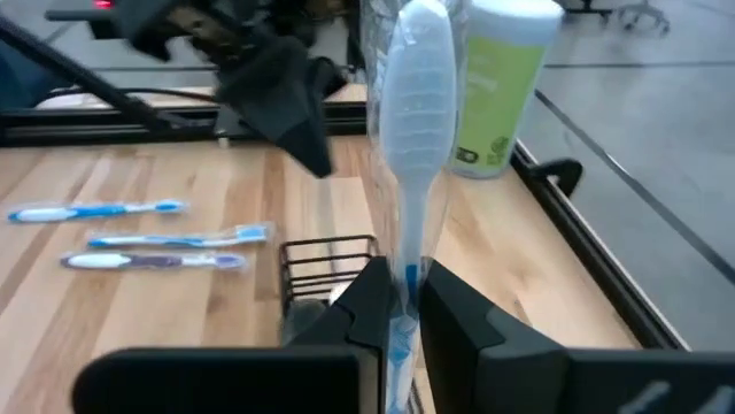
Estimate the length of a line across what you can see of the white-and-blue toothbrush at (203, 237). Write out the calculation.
Physical size ≈ 18.6 cm
Endpoints: (87, 245), (267, 234)
Size in pixels = √((267 − 87)² + (245 − 234)²) = 180 px
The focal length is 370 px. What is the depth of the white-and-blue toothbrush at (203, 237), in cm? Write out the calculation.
Depth = focal length × physical size / size in pixels = 370 × 18.6 / 180 = 38.2 cm
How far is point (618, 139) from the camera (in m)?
2.40
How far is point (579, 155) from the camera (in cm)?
223.4
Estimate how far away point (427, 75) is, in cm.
8.3
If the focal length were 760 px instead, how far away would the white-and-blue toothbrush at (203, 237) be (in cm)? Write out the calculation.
Depth = focal length × physical size / size in pixels = 760 × 18.6 / 180 = 78.5 cm
